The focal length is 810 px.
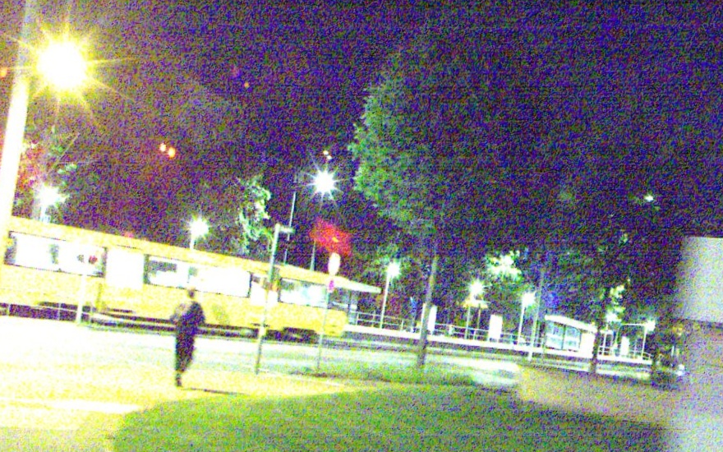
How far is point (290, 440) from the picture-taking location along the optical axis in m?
7.52

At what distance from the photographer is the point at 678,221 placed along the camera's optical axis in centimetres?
3693

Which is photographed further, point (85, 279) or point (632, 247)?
point (632, 247)

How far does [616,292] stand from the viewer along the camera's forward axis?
37161mm

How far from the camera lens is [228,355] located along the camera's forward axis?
27.9 m

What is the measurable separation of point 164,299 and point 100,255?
3.31 meters

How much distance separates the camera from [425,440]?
7181 mm

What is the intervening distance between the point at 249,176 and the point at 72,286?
3003 cm

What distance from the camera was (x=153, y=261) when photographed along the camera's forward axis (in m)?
34.2

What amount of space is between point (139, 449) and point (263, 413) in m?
2.17

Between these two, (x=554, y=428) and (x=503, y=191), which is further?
(x=503, y=191)

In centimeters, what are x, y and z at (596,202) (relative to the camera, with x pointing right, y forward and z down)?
(1083, 3700, -107)

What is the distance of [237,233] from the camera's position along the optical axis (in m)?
58.9

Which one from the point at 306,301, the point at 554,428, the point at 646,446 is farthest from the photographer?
the point at 306,301

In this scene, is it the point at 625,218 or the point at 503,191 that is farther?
the point at 625,218

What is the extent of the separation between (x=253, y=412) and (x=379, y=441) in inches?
112

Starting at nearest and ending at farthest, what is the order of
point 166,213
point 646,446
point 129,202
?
point 646,446 < point 166,213 < point 129,202

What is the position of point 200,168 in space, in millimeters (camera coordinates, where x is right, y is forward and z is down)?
(-11354, 61228, -3827)

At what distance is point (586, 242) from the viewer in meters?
35.5

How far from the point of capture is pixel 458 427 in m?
7.46

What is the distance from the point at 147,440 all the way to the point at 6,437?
4.15 feet

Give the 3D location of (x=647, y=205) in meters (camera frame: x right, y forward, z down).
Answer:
(13.05, 36.27, -0.96)

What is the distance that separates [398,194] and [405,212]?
261cm
